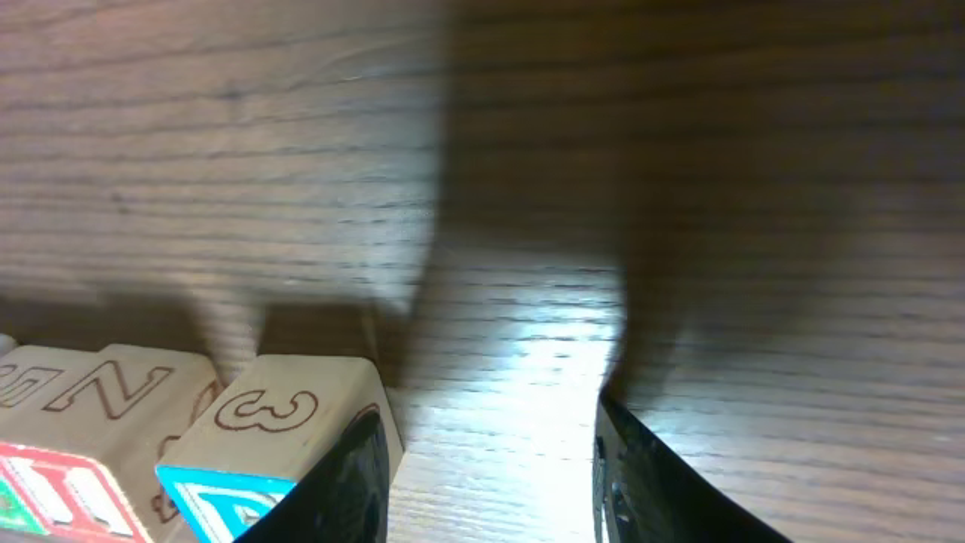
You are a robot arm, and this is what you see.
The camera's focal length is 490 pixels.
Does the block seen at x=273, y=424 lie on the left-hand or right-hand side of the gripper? Left.
